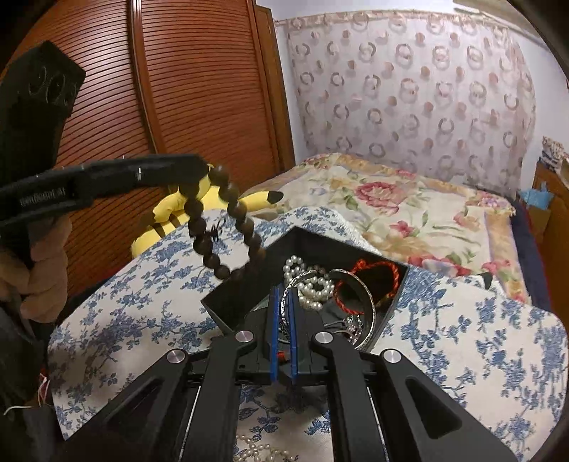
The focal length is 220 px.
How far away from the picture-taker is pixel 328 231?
2.231 feet

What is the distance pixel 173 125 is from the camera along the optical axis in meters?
0.728

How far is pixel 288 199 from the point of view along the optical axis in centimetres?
95.0

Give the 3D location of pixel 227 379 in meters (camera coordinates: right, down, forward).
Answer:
(-0.018, 0.044, 0.057)

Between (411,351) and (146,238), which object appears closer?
(411,351)

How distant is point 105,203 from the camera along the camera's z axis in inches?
24.30

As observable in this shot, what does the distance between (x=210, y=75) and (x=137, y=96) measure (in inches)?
14.23

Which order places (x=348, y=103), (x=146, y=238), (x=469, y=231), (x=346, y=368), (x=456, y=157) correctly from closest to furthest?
(x=346, y=368), (x=146, y=238), (x=469, y=231), (x=456, y=157), (x=348, y=103)

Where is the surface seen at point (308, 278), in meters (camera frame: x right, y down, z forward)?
(0.027, 0.040, 0.226)

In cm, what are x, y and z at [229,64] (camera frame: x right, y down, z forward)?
(-27.1, -88.1, 81.3)

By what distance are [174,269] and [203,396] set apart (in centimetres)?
28.9

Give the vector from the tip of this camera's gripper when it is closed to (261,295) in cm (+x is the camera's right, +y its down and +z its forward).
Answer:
(-2.4, 2.2, 9.7)

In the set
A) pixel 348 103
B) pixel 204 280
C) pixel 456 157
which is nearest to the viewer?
pixel 204 280

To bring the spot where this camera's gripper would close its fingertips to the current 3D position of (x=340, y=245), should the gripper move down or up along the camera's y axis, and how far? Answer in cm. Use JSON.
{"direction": "up", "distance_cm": 3.1}

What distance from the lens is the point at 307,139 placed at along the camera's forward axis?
2141 millimetres

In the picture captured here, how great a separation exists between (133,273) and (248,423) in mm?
305

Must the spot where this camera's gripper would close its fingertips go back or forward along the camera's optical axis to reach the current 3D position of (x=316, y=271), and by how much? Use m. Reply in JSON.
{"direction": "forward", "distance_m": 0.106}

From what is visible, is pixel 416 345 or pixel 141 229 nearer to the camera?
pixel 416 345

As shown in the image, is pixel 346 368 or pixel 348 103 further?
pixel 348 103

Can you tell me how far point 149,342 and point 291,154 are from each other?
7.352 feet

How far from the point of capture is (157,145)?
0.700 meters

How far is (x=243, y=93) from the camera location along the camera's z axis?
3.134 feet

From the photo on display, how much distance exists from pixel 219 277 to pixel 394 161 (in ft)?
6.607

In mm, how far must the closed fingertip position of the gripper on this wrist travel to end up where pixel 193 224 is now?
79

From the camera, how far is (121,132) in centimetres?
58.8

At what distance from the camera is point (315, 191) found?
3.344 ft

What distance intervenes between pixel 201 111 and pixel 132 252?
672mm
